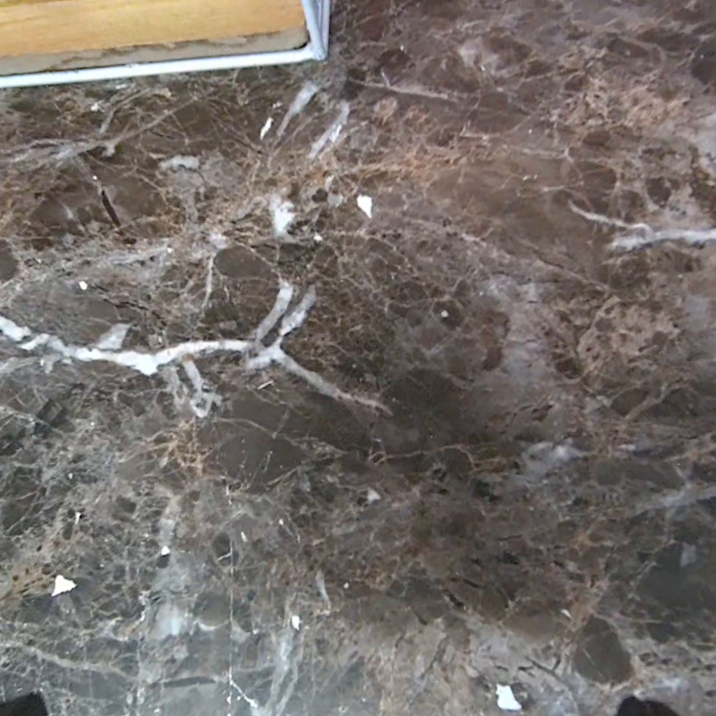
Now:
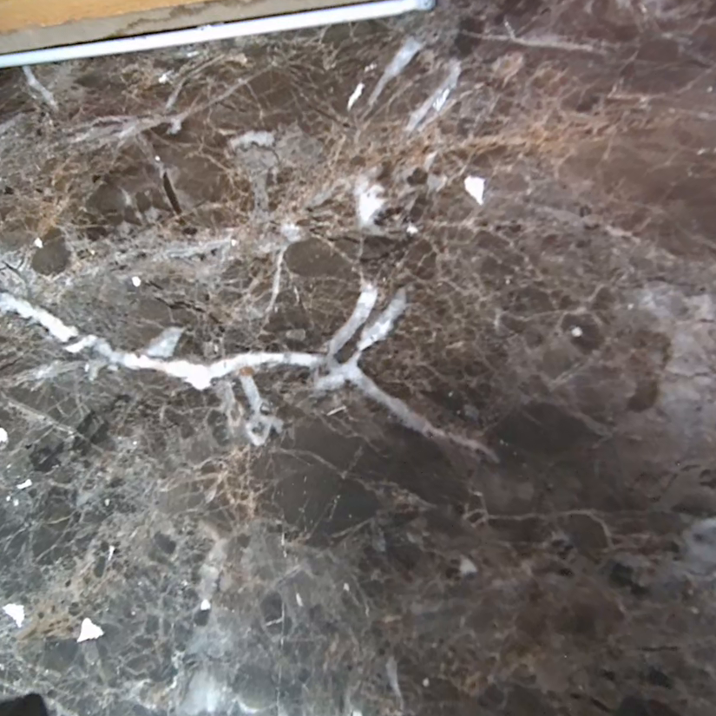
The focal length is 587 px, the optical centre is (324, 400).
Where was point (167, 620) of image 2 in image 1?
[133, 567]
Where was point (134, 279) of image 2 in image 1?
[81, 284]
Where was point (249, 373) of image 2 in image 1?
[190, 359]
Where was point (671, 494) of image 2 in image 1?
[513, 428]
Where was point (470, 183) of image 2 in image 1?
[361, 201]
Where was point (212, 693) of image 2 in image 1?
[176, 620]
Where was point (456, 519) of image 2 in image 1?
[363, 461]
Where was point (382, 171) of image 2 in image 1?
[291, 190]
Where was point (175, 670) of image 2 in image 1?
[143, 606]
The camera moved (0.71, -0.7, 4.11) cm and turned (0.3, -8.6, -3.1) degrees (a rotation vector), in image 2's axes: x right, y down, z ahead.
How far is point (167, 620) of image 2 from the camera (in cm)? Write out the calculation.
In image 1: (133, 567)
Lens distortion: small, but non-square pixels can throw off triangulation
Depth by eye: about 16.7 cm
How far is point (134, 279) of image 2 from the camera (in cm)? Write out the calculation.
In image 1: (81, 284)
Lens distortion: small, but non-square pixels can throw off triangulation
Depth by eye: about 19.5 cm
